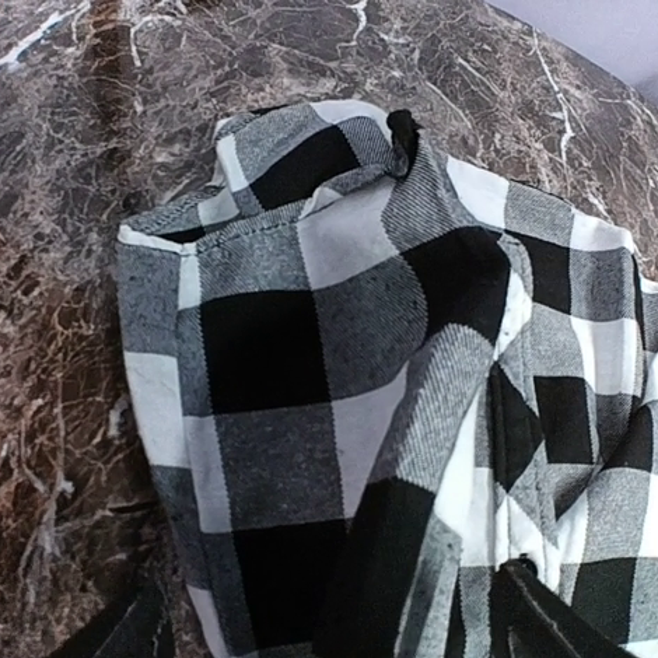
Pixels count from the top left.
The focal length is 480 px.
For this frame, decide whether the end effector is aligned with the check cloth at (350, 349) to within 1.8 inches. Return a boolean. true
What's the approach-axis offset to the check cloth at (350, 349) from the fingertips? Something like 8.0 centimeters.
